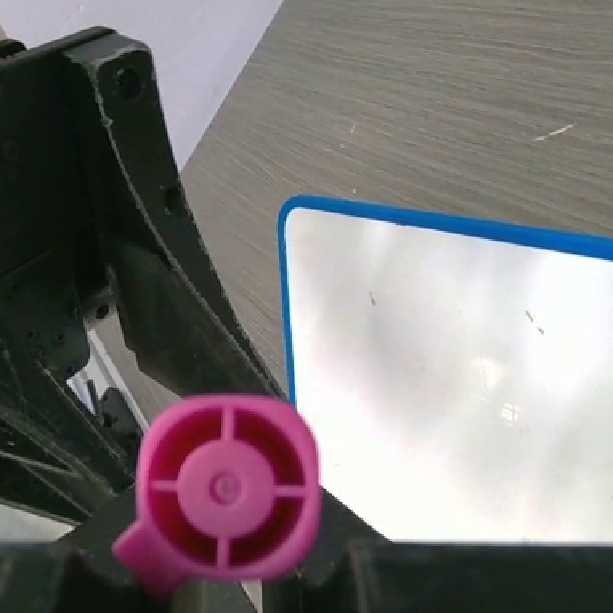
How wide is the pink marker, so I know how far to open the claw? 1.8 cm
